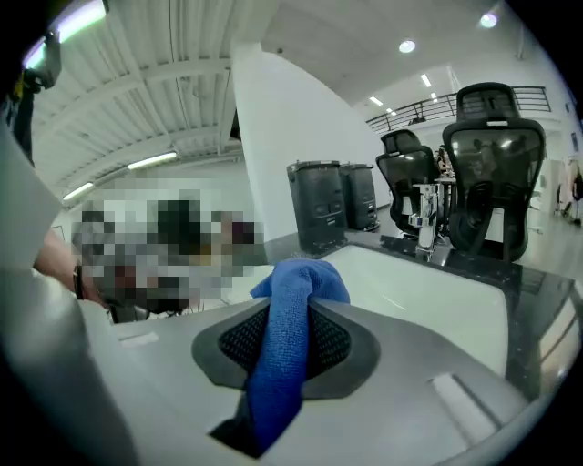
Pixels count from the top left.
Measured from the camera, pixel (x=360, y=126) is 247.2 centimetres away.
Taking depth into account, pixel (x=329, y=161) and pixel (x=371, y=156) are 236.4 centimetres apart.
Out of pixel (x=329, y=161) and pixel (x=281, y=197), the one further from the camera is pixel (x=329, y=161).
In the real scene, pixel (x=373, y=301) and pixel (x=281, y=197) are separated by 81.0 centimetres, point to point.
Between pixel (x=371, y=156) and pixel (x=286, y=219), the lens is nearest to pixel (x=286, y=219).
